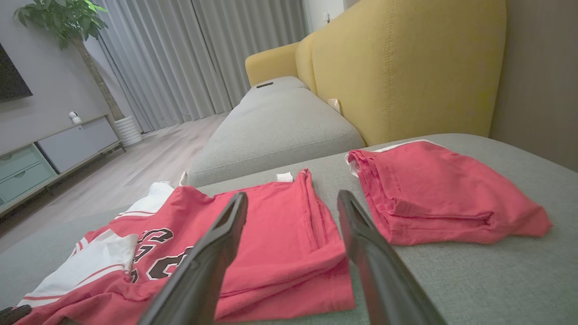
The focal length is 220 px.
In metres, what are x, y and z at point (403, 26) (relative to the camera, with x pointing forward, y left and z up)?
(0.465, -0.243, 0.329)

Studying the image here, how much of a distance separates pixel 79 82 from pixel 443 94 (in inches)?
152.33

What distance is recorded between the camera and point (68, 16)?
7.631ft

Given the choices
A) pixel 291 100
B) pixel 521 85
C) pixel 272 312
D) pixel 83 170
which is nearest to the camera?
pixel 272 312

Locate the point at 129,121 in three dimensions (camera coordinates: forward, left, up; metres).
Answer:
(3.035, 2.208, 0.823)

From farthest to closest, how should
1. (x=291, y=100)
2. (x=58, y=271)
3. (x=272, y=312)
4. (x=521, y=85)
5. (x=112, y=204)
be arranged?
(x=112, y=204) → (x=291, y=100) → (x=521, y=85) → (x=58, y=271) → (x=272, y=312)

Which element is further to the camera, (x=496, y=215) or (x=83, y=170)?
(x=83, y=170)

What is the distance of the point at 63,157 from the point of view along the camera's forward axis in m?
2.002

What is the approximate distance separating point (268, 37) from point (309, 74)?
2181mm

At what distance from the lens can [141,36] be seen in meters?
3.145

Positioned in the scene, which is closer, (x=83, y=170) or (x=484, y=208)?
(x=484, y=208)

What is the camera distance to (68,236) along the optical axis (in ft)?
1.338

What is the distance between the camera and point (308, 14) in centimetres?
292.9

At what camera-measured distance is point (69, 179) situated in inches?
92.50

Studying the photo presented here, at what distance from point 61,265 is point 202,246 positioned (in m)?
0.364

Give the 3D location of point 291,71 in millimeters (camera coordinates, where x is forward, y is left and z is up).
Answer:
(2657, -24, 1312)

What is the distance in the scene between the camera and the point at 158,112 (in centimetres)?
367.7

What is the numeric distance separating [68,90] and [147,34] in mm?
1330

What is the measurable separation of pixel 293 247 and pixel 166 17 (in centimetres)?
410.9

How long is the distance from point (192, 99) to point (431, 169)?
13.188ft

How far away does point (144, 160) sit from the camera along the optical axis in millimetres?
2249

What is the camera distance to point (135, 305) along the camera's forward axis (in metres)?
0.213
